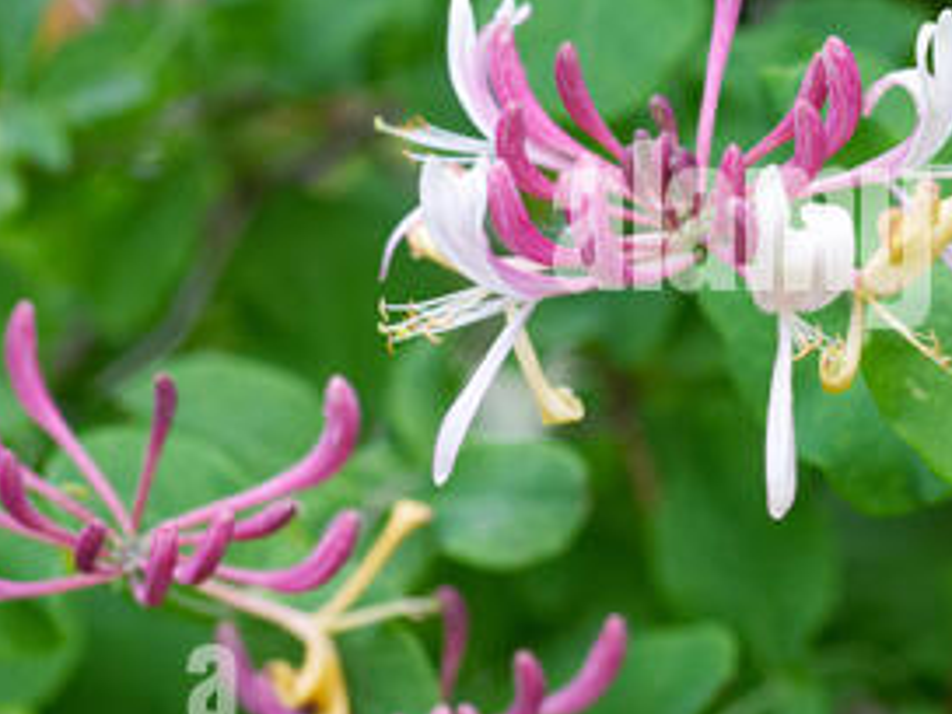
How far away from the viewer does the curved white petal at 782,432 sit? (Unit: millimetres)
The curved white petal at 782,432 sits about 312 mm away.
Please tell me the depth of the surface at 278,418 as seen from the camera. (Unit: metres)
Depth: 0.42 m.
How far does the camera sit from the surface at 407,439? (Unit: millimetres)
That's 429 mm.
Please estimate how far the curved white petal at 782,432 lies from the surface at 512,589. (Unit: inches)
Just about 7 in.
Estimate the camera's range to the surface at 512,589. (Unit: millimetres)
Estimated at 481 mm.
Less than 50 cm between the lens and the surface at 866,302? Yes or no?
yes
